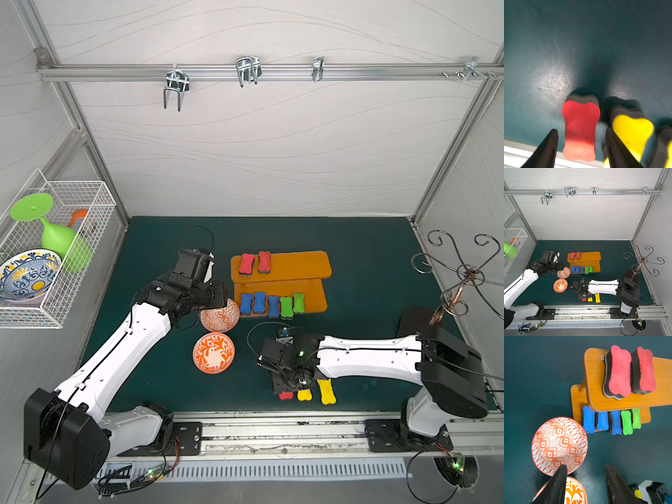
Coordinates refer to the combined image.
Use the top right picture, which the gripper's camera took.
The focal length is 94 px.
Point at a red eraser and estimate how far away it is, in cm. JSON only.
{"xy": [580, 127], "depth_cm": 9.7}
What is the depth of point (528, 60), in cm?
10.3
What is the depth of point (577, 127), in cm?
9.7
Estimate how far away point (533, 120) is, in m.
0.125
